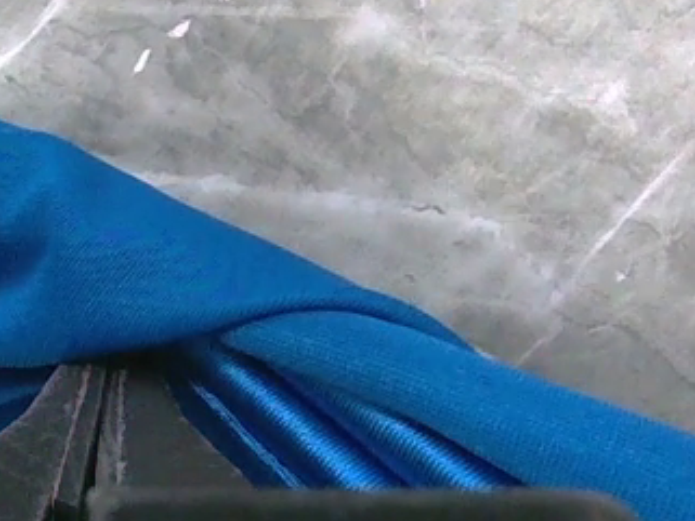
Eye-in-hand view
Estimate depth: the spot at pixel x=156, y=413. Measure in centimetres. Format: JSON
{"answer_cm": 10.6}

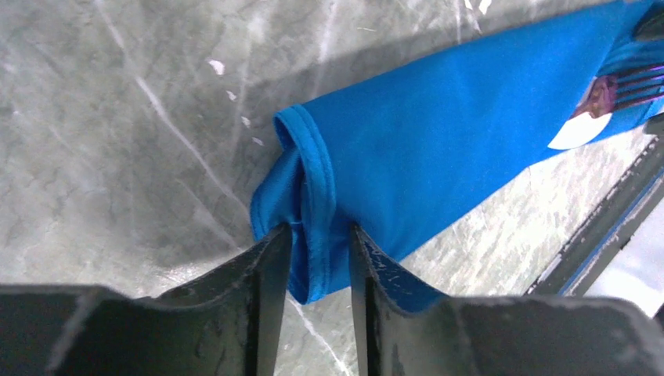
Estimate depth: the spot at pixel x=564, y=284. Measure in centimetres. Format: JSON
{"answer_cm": 34.4}

